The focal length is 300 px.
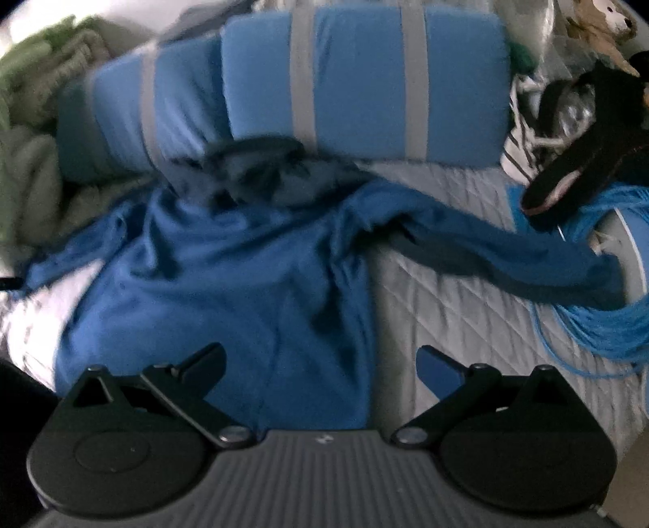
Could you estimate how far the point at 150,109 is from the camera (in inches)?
21.13

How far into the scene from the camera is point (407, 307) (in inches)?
14.98

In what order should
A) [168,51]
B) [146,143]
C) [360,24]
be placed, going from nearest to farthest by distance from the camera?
[360,24]
[168,51]
[146,143]

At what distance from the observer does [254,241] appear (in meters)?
0.460

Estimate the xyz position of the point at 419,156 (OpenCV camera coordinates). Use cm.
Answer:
(18.4, -23.4, 54.1)

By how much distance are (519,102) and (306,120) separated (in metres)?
0.420

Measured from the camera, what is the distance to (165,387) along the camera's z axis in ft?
0.241

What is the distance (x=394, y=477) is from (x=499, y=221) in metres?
0.512

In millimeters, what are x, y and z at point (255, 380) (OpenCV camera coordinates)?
(-82, 122, 335)

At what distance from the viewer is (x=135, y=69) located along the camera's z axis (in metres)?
0.481

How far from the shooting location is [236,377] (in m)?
0.339

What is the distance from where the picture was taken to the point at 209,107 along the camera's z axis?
551 millimetres

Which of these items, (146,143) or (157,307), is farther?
(146,143)

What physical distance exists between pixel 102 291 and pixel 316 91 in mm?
536

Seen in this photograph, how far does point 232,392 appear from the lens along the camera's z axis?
1.079 feet

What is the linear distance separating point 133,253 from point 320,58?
495 millimetres
